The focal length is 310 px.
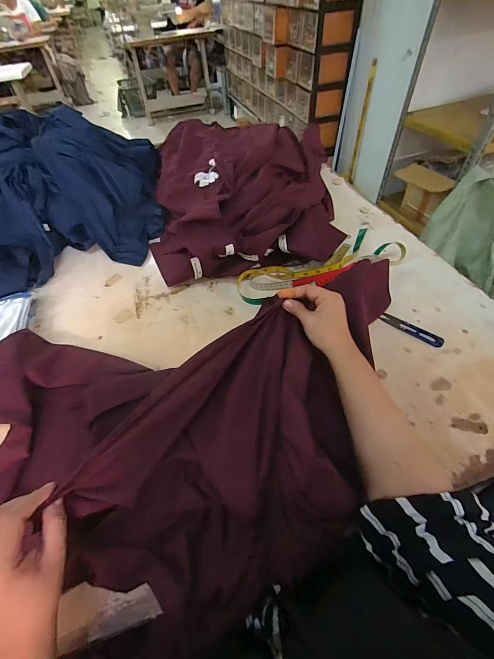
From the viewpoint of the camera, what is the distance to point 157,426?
1.127 feet

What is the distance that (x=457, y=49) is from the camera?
48.04 inches

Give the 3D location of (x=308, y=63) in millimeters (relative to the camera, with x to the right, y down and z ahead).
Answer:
(362, -1560, 1795)

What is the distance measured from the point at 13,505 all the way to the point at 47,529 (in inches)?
1.48

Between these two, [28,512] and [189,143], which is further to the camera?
[189,143]

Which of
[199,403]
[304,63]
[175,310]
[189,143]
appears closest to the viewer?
[199,403]

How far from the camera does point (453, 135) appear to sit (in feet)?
4.531

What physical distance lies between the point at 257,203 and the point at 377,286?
27.7 centimetres

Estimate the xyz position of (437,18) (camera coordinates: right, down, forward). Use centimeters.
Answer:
(77.6, -126.2, 124.4)

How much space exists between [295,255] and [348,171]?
182.3cm

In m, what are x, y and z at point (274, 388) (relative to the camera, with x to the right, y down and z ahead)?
(0.033, 0.072, 0.370)

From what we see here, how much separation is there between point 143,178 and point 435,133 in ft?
4.736

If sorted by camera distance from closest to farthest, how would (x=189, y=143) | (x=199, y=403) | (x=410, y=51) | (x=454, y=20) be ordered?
(x=199, y=403) < (x=189, y=143) < (x=454, y=20) < (x=410, y=51)

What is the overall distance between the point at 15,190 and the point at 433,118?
1.707 m

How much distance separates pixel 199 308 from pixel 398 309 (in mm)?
367

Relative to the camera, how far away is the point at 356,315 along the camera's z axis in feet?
1.541

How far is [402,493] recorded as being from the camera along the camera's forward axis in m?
0.320

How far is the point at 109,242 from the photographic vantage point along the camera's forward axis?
71.6 centimetres

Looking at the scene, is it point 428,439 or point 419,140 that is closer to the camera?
point 428,439

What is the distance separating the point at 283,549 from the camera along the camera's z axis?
323 millimetres

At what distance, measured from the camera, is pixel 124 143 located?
0.794 metres

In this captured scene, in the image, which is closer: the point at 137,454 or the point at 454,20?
the point at 137,454

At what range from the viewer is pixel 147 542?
1.118 feet
